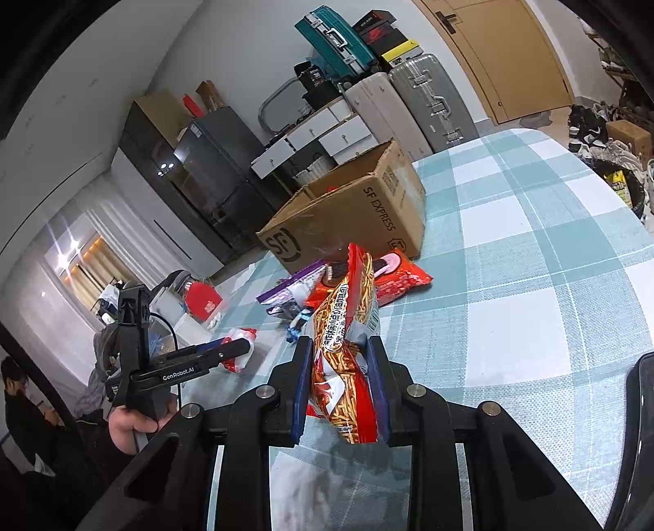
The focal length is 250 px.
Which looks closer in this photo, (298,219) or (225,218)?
(298,219)

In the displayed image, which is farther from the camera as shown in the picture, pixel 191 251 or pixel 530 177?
pixel 191 251

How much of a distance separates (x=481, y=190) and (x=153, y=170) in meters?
3.206

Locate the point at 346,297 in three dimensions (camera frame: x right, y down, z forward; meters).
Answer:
(0.003, 0.006, 0.112)

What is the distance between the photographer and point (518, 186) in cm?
23.4

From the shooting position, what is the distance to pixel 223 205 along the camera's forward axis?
2248mm

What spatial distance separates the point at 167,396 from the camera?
7.78 inches

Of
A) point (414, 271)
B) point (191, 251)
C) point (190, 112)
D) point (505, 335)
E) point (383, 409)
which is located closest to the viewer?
point (383, 409)

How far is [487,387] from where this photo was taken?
0.131m

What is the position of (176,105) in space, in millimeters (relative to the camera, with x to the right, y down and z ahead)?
(-1787, -1957, 1798)

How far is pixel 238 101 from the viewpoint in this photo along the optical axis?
1816 millimetres

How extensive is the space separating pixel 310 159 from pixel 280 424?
7.189 feet

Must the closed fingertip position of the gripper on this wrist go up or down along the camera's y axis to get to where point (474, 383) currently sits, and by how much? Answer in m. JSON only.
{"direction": "down", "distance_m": 0.030}

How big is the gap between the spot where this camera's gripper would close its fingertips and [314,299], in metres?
0.145

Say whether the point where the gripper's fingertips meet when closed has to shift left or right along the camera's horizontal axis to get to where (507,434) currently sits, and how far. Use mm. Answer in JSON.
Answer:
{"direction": "right", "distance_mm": 47}

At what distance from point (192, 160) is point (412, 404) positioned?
2.592 m

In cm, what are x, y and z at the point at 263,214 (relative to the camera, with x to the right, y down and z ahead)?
(-69.7, -63.9, 220.1)

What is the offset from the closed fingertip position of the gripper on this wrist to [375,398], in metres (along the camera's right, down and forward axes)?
(0.012, 0.005, -0.046)

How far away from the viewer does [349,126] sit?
145.7cm

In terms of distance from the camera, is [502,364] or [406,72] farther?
[406,72]

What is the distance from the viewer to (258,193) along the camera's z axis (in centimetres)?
203.0

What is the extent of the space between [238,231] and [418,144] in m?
2.014

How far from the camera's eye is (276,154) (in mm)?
1705

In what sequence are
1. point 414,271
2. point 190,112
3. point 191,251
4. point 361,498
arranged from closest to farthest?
point 361,498 < point 414,271 < point 190,112 < point 191,251

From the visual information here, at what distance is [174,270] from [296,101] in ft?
9.183

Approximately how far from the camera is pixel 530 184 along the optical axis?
22.1 cm

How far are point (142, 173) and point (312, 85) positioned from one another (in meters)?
2.391
